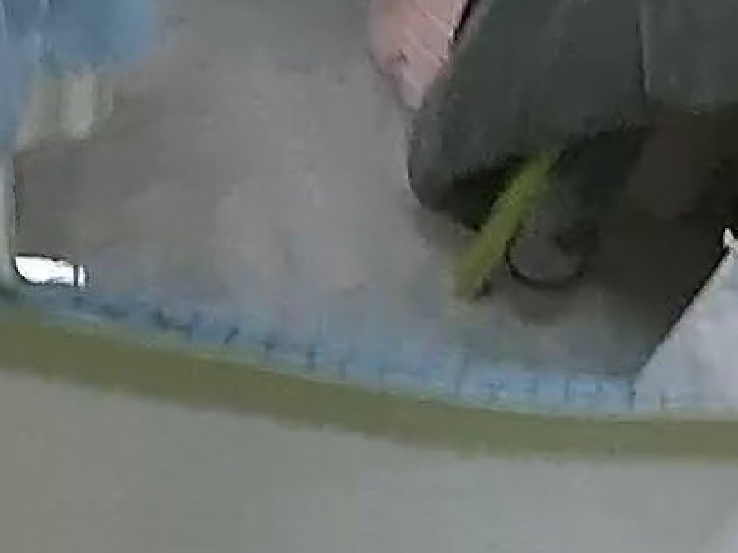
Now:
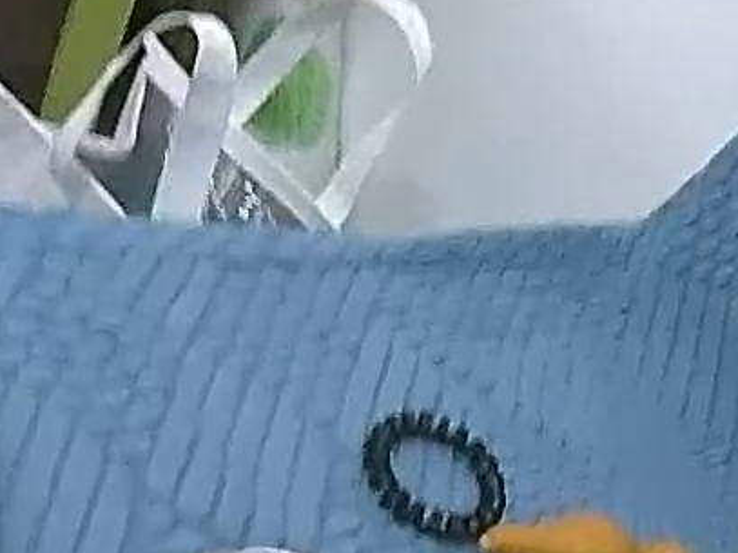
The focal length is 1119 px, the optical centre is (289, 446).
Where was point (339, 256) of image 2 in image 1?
out of view
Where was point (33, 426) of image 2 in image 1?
out of view
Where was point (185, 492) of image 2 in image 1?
out of view
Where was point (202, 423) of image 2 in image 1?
out of view
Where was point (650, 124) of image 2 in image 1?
out of view
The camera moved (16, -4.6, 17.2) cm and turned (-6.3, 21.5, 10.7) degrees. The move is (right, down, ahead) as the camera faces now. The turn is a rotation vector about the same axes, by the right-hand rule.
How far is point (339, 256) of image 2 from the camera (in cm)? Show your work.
Match in image 1: out of view, so can't triangulate
Depth by eye ≈ 43.1 cm
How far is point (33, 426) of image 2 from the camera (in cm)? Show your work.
Match in image 1: out of view, so can't triangulate
Depth by eye ≈ 31.9 cm
